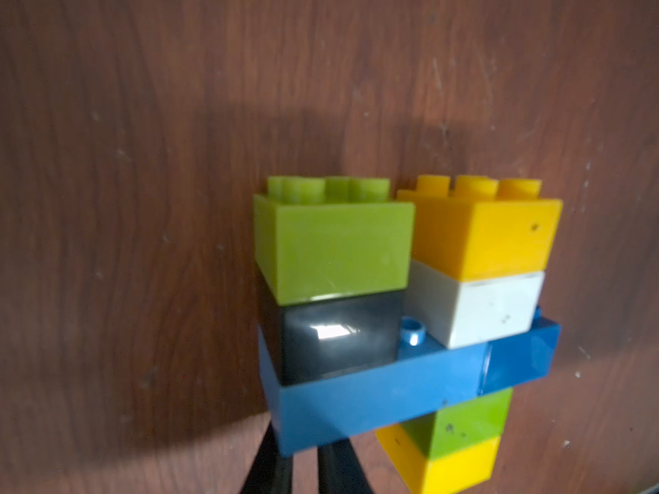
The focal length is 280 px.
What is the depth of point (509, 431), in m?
0.15
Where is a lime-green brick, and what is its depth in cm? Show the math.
Position in the image: (451, 429)
Edges: (415, 442), (508, 408)
Apparent size = √((508 − 415)² + (442 − 408)²) = 99 px
Physical size ≈ 3.2 cm
Depth = focal length × physical size ÷ apparent size = 280 × 3.2 ÷ 99 = 9.1 cm
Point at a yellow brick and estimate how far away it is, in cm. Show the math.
Position in the image: (487, 227)
Edges: (479, 177), (479, 279)
Apparent size = 279 − 177 = 102 px
Physical size ≈ 2.5 cm
Depth = focal length × physical size ÷ apparent size = 280 × 2.5 ÷ 102 = 6.9 cm
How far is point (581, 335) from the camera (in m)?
0.15
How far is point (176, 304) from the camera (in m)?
0.08
